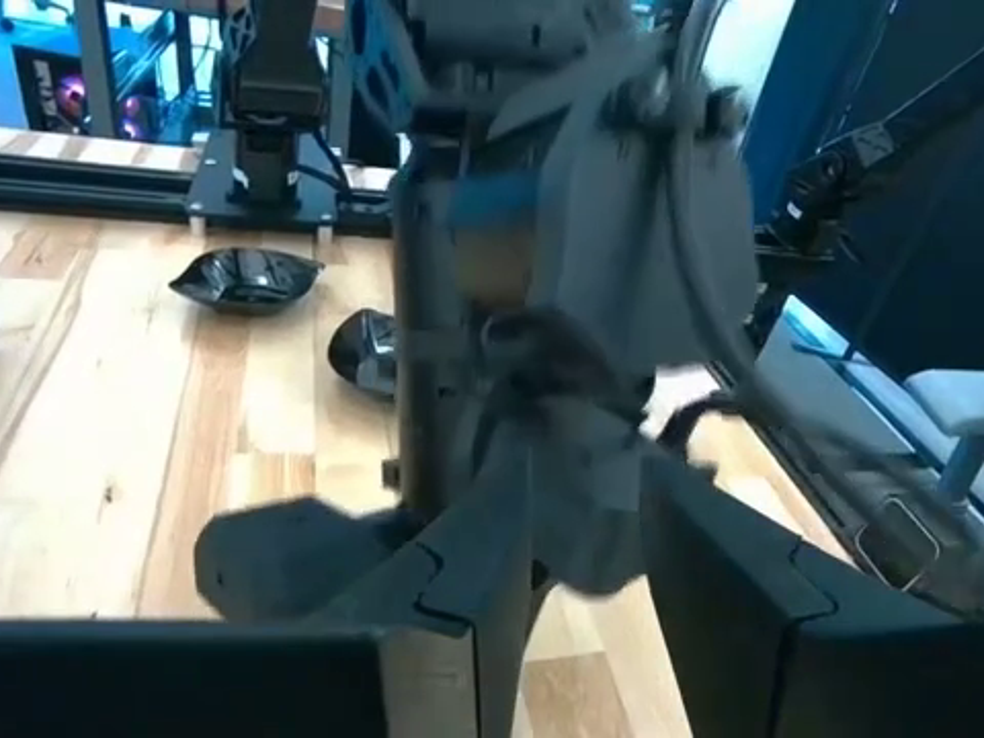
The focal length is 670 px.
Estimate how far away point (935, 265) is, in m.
2.070
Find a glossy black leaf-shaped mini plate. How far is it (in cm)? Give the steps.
Pixel: (244, 279)
Endpoints: (171, 281), (314, 281)
Span in the image = 314 − 171 = 143 px
Real span ≈ 9.6 cm
Depth = focal length × real span / span in the image = 670 × 9.6 / 143 = 45.0 cm
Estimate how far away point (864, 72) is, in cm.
249.7
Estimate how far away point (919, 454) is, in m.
2.115
